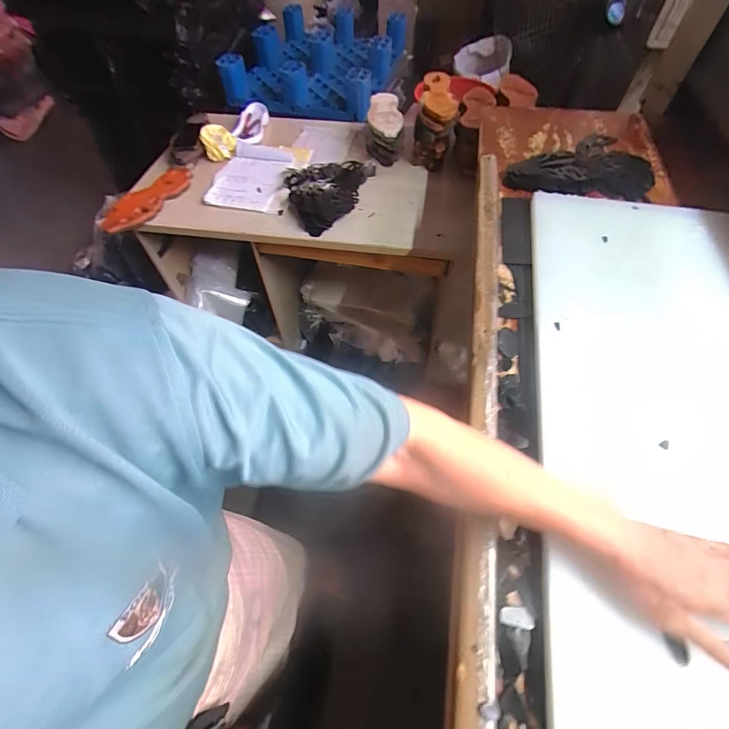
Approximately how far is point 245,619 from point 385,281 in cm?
146.9

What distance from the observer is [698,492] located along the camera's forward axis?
0.558m

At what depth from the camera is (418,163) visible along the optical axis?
1.220m

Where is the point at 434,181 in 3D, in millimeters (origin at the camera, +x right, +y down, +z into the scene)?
(219, -575, 1148)

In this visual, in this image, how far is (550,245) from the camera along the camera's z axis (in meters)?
0.669

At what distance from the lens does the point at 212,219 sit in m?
1.055

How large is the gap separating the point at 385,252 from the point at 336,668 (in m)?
1.199

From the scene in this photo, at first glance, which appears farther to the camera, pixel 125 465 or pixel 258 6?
pixel 258 6

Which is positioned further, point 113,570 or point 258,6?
point 258,6

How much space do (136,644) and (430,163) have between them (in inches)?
52.05

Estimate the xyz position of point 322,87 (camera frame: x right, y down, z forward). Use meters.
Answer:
(-0.197, -1.294, 1.705)

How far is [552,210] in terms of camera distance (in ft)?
2.316

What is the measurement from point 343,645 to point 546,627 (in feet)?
3.166

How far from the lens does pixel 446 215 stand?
1125 mm

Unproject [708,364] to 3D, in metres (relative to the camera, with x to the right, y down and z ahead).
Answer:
(0.529, 0.000, 0.561)

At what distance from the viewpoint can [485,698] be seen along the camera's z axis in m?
0.329

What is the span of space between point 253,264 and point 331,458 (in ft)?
3.261

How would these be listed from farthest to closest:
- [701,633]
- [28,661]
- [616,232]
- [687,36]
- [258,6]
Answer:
1. [258,6]
2. [687,36]
3. [616,232]
4. [701,633]
5. [28,661]

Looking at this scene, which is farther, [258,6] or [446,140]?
[258,6]

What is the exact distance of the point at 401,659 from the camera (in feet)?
3.477

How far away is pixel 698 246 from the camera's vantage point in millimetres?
607

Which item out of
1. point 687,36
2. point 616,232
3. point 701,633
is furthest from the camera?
point 687,36

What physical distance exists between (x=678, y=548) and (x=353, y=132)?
4.957 ft
